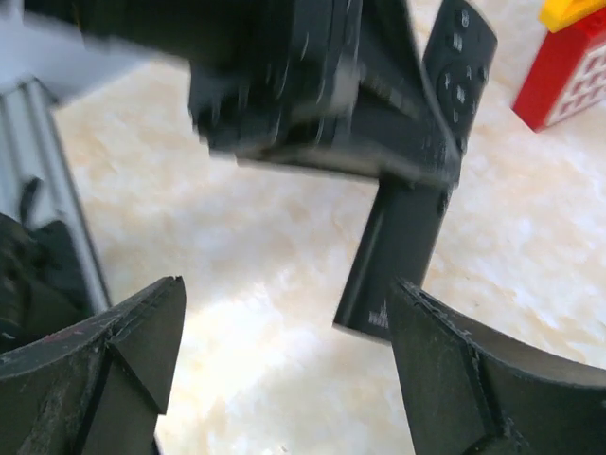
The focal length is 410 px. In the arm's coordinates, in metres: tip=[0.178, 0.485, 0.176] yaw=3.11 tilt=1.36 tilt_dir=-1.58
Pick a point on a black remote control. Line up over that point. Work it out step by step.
Black remote control: at (406, 217)
Spot straight below the gripper: (316, 366)
Offset right in the picture ≈ 0.049 m
Offset up in the picture ≈ 0.031 m
Picture right, in the arm's axes = (cos(yaw), sin(yaw)) = (cos(3.11), sin(3.11)) = (-1.000, 0.032)
Picture up, in the arm's axes = (-sin(yaw), cos(yaw)) = (-0.032, -1.000)
Move = offset right · picture right + offset up · picture up = 0.049 · (-1.000, 0.032) + 0.031 · (-0.032, -1.000) = (-0.050, -0.029) m
Target = tip + move = (0.178, 0.485) + (-0.050, -0.029) = (0.128, 0.456) m
Length of the move = √((-0.050)² + (-0.029)²) = 0.058 m
Lined up to begin with (within 0.02 m)? 0.058 ≥ 0.02, so no
